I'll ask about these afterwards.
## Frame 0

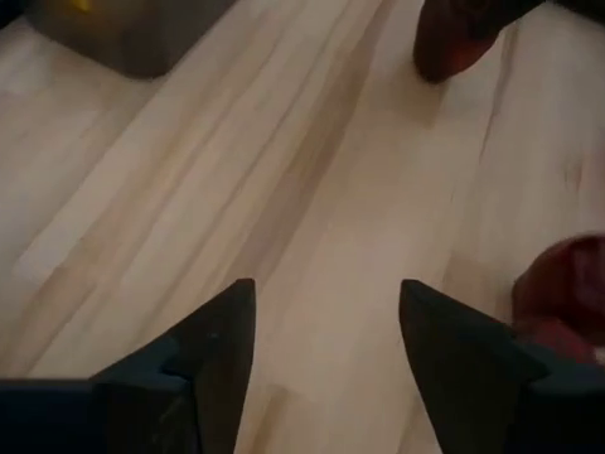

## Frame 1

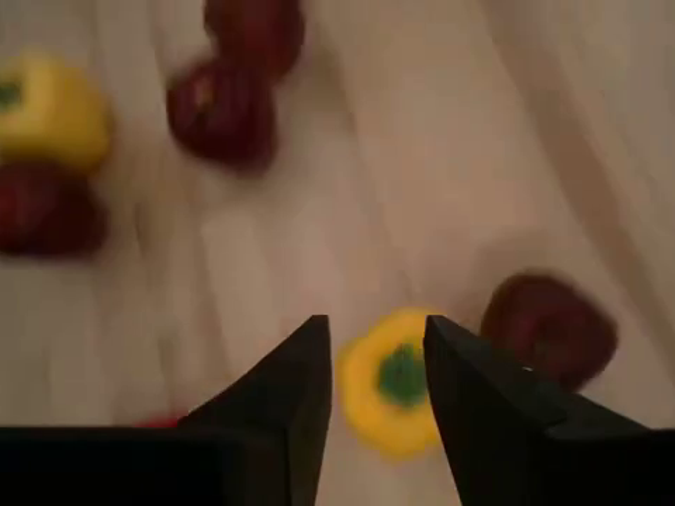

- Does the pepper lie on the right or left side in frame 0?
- right
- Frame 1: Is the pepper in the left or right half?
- left
